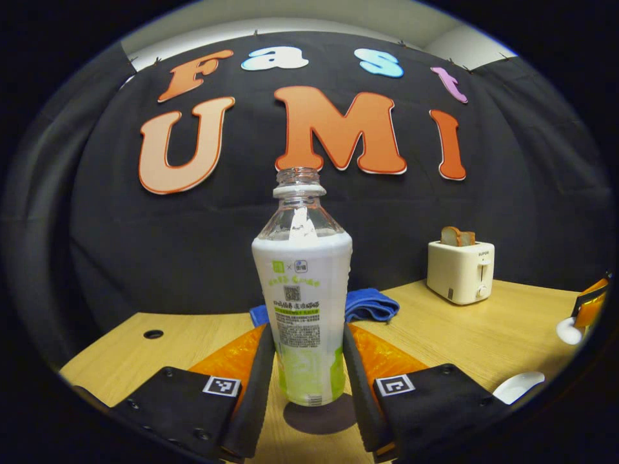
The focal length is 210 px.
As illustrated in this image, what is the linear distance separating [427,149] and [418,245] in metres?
0.327

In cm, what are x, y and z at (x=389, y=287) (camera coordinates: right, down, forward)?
(23.2, 18.1, 54.3)

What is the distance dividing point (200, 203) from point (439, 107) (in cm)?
84.4

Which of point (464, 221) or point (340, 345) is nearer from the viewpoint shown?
point (340, 345)

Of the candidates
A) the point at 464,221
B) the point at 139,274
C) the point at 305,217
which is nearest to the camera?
the point at 305,217

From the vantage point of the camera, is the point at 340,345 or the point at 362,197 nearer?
the point at 340,345

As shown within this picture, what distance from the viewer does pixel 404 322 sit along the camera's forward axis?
352mm

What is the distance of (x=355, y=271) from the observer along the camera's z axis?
496 millimetres

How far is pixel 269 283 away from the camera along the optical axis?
102 mm

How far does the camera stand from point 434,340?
0.849ft

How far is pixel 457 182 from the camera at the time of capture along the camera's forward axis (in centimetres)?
55.5

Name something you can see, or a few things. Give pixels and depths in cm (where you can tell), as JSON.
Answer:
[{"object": "table", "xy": [461, 335], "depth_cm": 24.6}, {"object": "water bottle", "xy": [302, 290]}]

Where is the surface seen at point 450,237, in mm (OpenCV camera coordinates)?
(378, 15, 460)

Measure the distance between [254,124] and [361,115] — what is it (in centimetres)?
28.1

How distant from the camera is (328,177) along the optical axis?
1.507 ft

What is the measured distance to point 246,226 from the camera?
17.52 inches

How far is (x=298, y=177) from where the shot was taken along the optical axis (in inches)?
4.25

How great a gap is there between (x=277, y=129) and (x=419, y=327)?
581 mm
